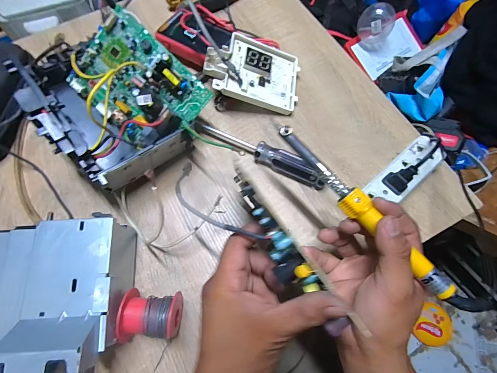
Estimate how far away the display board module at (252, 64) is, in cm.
37.9
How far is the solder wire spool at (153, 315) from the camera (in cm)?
27.8
